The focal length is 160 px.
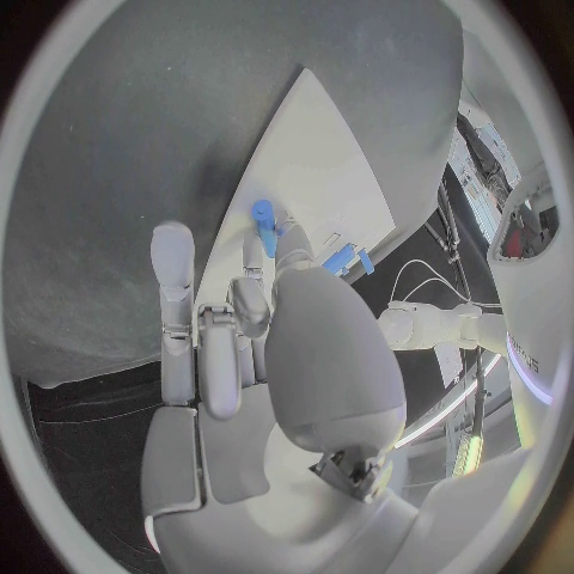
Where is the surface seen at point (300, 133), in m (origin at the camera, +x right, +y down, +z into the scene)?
(0.011, -0.069, 0.075)

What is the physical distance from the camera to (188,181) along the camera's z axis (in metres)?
0.072

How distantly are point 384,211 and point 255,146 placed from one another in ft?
0.743

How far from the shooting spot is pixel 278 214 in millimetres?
124

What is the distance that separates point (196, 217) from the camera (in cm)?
9.4

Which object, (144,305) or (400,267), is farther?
(400,267)

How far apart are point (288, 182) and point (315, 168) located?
2.1cm

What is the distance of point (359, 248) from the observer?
28.5 centimetres

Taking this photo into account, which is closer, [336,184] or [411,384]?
[336,184]

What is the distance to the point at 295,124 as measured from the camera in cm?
7.0

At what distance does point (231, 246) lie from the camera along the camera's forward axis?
0.130 m

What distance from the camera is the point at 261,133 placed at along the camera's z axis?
0.232ft

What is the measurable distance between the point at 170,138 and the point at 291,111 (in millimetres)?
58

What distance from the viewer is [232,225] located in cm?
11.0

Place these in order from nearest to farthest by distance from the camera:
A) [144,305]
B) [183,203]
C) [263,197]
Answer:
1. [183,203]
2. [263,197]
3. [144,305]

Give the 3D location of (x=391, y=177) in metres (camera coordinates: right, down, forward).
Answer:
(0.130, -0.103, 0.149)

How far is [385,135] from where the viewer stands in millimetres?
97

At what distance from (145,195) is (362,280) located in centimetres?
86.8

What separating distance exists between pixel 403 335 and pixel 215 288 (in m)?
0.444

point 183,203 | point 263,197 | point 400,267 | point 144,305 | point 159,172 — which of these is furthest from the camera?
point 400,267

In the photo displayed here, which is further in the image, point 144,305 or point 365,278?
point 365,278

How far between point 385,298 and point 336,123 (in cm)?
80.6

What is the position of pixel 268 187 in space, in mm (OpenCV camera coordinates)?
(-9, -52, 98)
